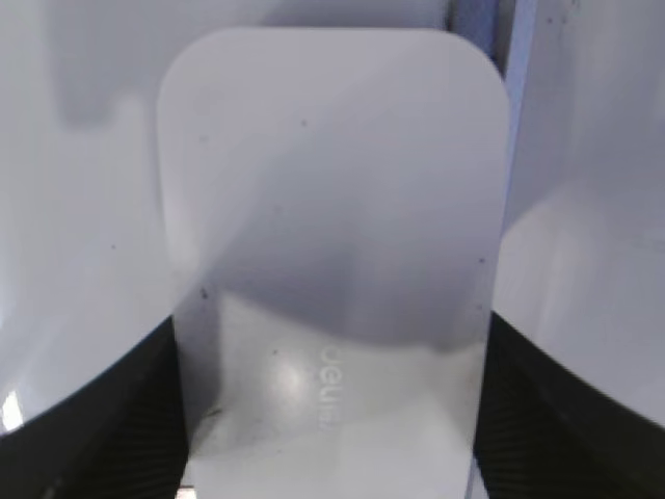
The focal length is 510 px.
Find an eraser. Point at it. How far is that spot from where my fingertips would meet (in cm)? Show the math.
Where the fingertips would meet: pixel (330, 337), depth ≈ 12.1 cm
Eraser: pixel (334, 207), depth ≈ 9.1 cm
Forward = object depth - fingertip depth = 9.1 - 12.1 = -3.0 cm
Right of the fingertips ≈ 0.1 cm
Down from the fingertips ≈ -3.0 cm
Straight-line distance = √(forward² + right² + down²) = √((-3.0)² + 0.1² + (-3.0)²) = 4.2 cm
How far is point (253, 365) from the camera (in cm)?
9.9
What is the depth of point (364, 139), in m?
0.09
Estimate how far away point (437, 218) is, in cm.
9.2
